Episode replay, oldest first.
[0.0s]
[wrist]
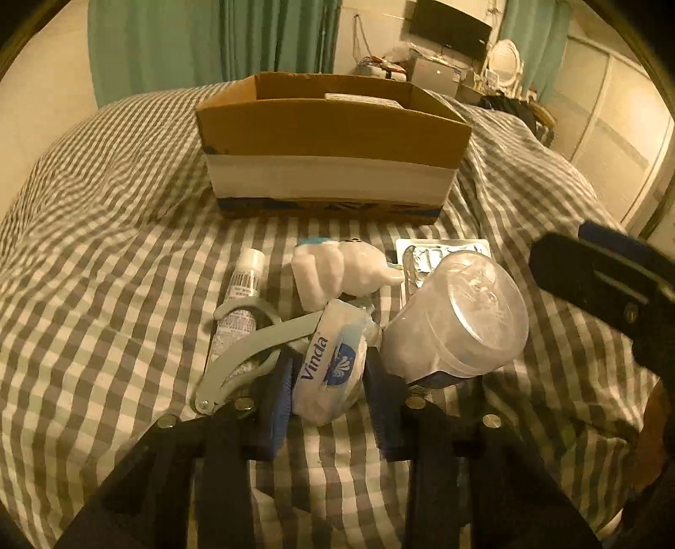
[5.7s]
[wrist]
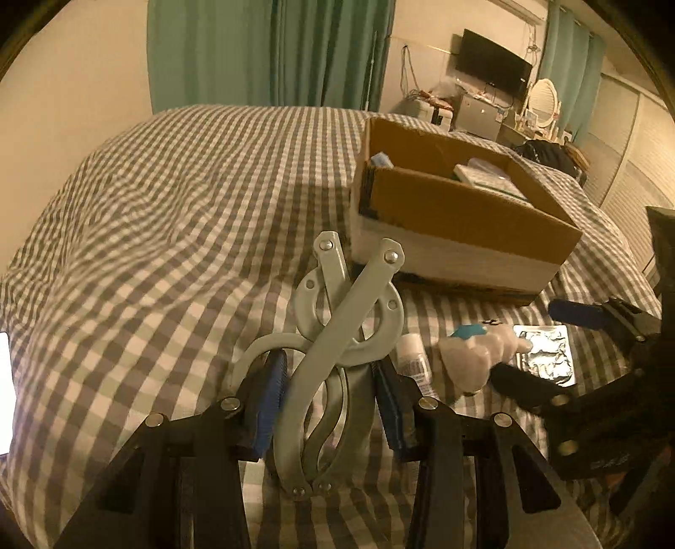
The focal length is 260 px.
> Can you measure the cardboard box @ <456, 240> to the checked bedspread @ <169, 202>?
About 34.2 cm
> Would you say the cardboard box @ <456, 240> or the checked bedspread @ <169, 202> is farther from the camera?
The checked bedspread
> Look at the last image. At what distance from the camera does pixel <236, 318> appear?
About 15.3 cm
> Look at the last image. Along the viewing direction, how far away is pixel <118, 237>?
About 19.6 cm
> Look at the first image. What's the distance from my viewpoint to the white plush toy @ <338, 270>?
About 14.8 cm
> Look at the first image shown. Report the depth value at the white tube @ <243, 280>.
About 16.6 cm
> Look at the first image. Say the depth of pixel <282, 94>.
About 26.5 cm
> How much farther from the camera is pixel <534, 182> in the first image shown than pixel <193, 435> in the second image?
14.4 cm
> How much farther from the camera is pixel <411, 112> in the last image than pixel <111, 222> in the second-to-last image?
132.6 cm
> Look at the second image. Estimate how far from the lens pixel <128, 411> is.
About 7.7 cm
